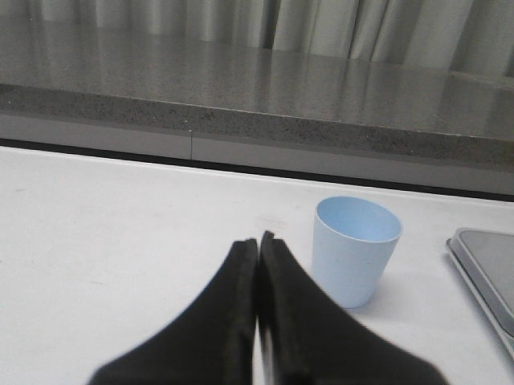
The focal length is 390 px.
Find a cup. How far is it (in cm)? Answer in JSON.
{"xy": [359, 265], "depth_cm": 33.0}
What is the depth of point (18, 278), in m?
0.350
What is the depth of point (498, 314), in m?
0.338
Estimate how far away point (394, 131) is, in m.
0.553
